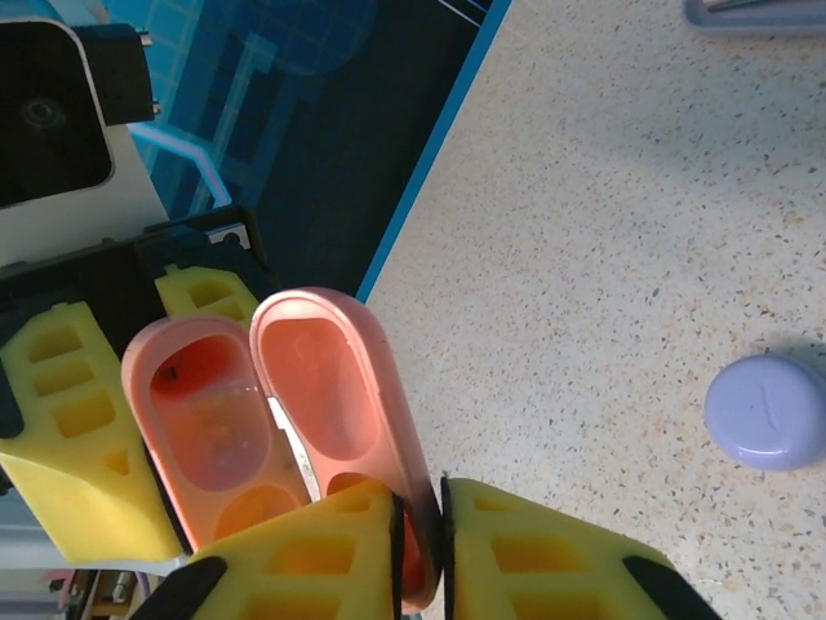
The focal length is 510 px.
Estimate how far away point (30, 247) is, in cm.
14.4
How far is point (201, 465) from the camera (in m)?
0.10
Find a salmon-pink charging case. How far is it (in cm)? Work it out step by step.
Location: (323, 358)
Opposite edges: (289, 291), (436, 586)
Size in pixels = √((436 − 289)² + (586 − 291)²) = 330 px
Physical size ≈ 5.2 cm
Distance from the camera = focal length × physical size ÷ size in pixels = 510 × 5.2 ÷ 330 = 8.0 cm
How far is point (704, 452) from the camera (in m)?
0.24
